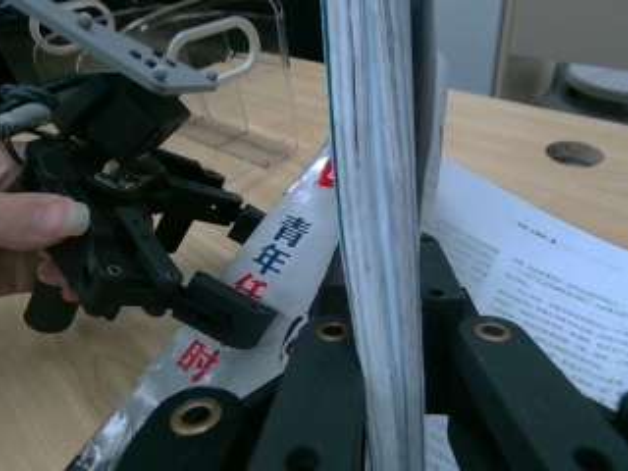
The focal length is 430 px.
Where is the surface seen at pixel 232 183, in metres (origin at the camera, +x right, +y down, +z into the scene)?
(-0.073, -0.047, 0.395)

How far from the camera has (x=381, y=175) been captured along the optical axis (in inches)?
2.42

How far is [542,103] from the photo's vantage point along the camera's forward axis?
5.686 feet

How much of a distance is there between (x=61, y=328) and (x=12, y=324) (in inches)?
2.45

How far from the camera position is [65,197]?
0.620ft

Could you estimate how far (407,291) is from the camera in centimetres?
6.5

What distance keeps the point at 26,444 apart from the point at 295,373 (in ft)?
0.75

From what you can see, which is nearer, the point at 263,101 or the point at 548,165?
the point at 548,165

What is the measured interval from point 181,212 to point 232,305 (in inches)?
3.50

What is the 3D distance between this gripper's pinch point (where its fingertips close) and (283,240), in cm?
11.9

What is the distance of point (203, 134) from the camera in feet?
1.58

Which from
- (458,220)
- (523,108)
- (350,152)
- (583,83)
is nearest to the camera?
(350,152)

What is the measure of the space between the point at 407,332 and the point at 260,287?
15.4 centimetres

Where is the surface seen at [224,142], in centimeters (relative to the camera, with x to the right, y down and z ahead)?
(-9.4, -9.9, 46.4)

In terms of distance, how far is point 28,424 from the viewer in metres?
0.23

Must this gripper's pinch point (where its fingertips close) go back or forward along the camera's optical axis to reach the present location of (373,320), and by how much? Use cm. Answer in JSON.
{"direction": "back", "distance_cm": 4.6}

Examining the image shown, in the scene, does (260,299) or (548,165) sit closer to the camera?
(260,299)

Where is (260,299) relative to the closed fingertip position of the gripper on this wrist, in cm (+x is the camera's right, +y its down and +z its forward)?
(-4.5, 2.4, 9.9)

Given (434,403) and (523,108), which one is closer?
(434,403)

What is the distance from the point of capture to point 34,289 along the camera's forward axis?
0.24m

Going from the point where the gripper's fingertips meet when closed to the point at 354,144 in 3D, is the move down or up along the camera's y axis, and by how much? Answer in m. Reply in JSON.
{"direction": "up", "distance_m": 0.020}

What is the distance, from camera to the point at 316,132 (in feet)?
1.51

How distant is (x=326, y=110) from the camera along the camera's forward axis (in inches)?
19.97

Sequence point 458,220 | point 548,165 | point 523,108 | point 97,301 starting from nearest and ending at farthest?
point 97,301 → point 458,220 → point 548,165 → point 523,108

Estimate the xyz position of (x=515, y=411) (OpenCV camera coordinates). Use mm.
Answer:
(26, 23, 53)

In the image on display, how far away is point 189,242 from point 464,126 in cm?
29.4

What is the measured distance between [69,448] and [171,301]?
0.338 ft
